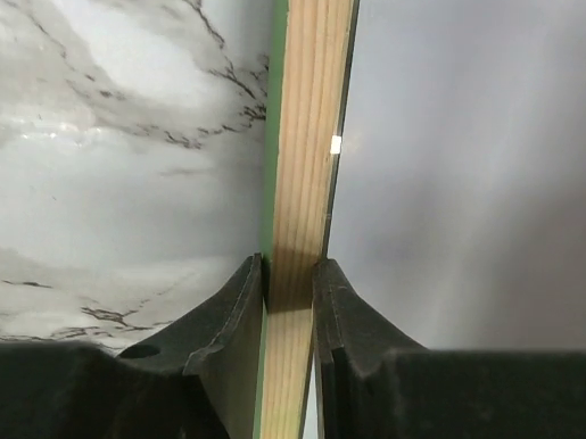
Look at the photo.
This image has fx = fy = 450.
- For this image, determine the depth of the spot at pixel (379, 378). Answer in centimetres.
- 3.3 centimetres
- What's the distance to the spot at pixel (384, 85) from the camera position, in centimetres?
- 14.0 centimetres
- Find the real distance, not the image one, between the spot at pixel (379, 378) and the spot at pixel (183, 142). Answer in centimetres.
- 11.8 centimetres
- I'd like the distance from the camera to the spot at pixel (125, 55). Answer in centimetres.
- 12.4 centimetres
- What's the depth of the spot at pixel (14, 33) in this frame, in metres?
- 0.116 metres
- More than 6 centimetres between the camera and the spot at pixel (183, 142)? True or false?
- true
